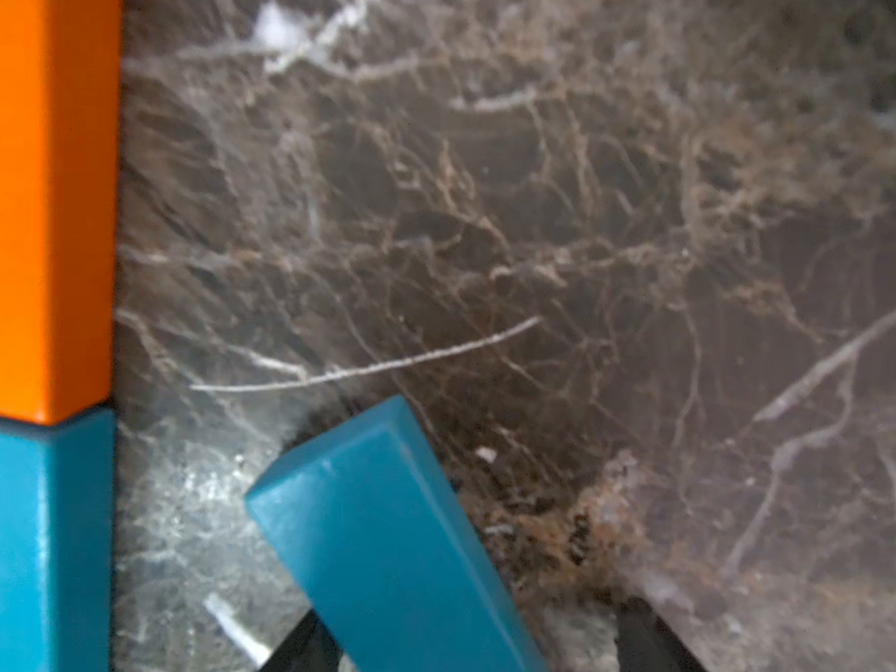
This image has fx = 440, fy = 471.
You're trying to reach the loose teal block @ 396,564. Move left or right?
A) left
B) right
A
